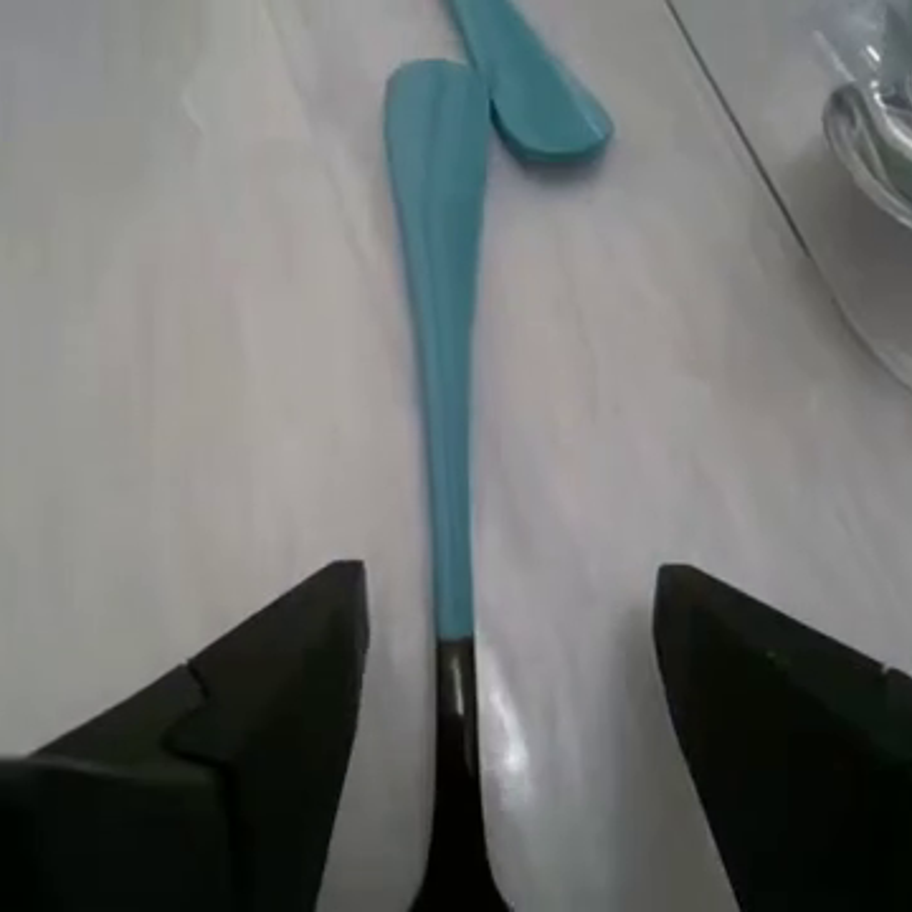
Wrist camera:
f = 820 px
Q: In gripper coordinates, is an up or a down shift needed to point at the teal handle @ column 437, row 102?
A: up
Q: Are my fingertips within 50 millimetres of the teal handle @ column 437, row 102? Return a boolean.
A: false
